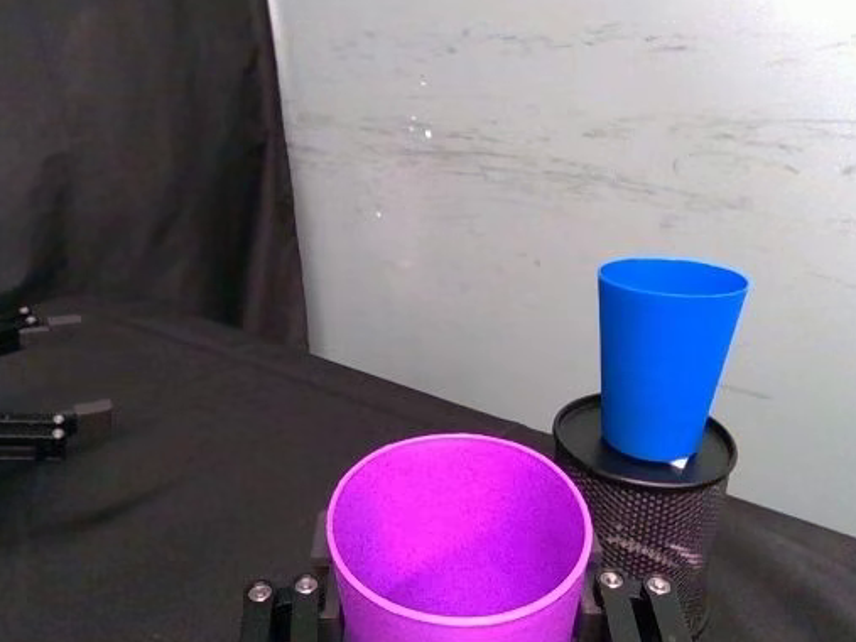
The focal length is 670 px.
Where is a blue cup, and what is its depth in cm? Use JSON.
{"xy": [669, 310], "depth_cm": 26.7}
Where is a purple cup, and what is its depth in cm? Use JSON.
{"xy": [460, 536], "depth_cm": 16.3}
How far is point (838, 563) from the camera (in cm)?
36.8
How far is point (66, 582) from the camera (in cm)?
36.2
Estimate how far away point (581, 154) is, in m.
0.702
